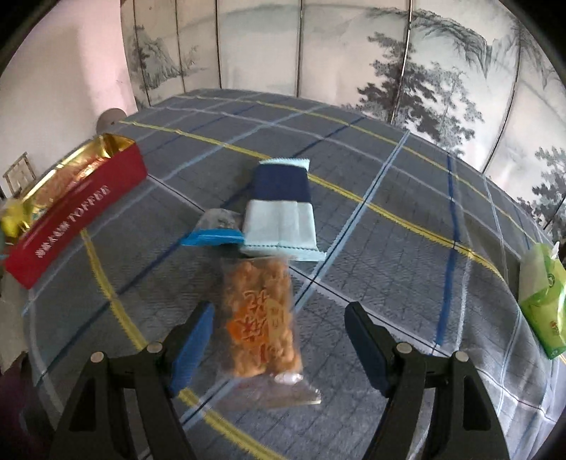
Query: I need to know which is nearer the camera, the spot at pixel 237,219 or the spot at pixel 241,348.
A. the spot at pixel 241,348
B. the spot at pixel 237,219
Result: A. the spot at pixel 241,348
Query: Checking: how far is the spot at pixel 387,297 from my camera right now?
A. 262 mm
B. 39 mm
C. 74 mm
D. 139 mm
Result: D. 139 mm
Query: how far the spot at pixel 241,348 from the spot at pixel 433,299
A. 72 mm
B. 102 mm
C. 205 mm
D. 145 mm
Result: D. 145 mm
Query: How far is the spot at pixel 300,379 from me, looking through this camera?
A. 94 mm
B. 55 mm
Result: A. 94 mm
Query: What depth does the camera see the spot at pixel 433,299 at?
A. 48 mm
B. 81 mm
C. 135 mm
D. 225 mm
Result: C. 135 mm
